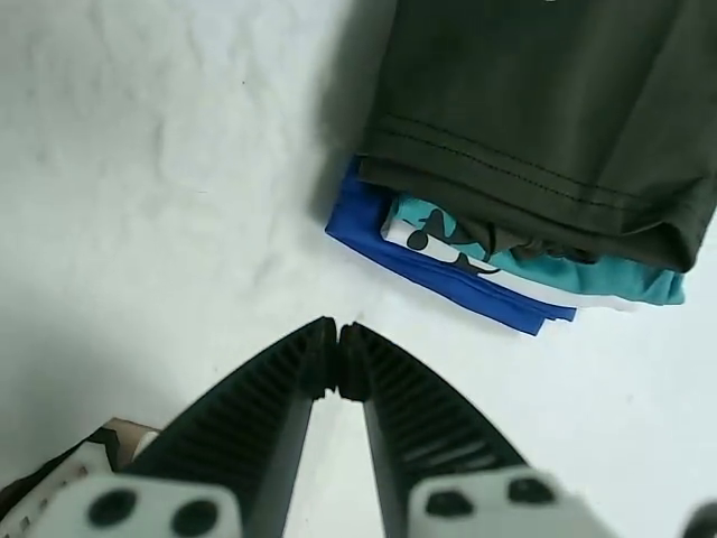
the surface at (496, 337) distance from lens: 0.284 m.
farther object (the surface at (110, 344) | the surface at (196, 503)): The surface at (110, 344).
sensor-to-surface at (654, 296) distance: 0.226 m.
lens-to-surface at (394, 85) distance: 0.209 m.
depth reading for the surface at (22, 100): 0.218 m.
